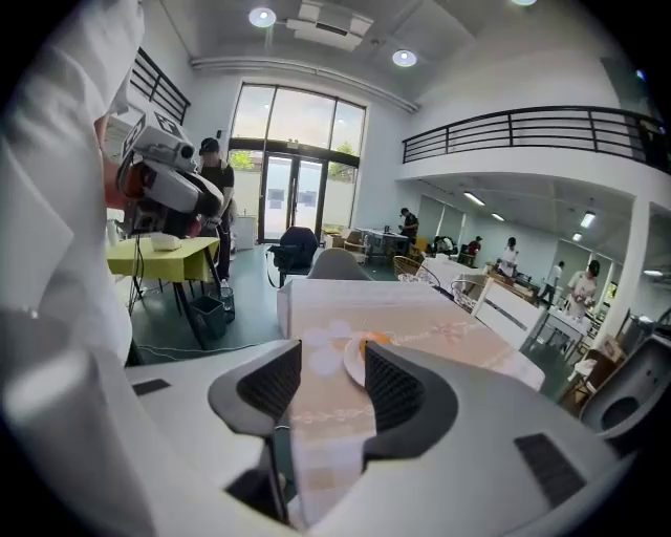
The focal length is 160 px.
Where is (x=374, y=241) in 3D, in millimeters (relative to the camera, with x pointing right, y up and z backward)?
(952, 588, -3645)

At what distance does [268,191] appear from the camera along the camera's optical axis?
3.764m

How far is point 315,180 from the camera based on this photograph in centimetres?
400.5

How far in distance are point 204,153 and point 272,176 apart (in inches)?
114.08

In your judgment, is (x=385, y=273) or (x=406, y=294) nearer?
(x=406, y=294)

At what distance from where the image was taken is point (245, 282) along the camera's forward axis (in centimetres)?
213.2

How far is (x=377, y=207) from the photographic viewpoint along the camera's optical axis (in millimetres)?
4472

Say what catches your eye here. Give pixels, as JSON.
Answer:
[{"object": "food", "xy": [377, 337]}]

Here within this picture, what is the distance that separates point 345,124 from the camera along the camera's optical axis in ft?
11.915

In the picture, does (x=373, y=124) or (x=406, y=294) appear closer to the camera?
(x=406, y=294)

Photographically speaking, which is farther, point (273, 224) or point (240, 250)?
point (273, 224)

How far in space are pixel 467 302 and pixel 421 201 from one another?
4926 mm

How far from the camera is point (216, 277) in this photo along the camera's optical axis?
1.330 meters

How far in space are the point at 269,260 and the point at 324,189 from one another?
8.142 feet

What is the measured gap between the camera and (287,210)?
407.2cm

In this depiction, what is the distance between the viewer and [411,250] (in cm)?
499.2

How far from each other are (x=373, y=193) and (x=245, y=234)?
11.908ft

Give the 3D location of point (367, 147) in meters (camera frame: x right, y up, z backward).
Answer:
(0.929, 3.364, -3.797)
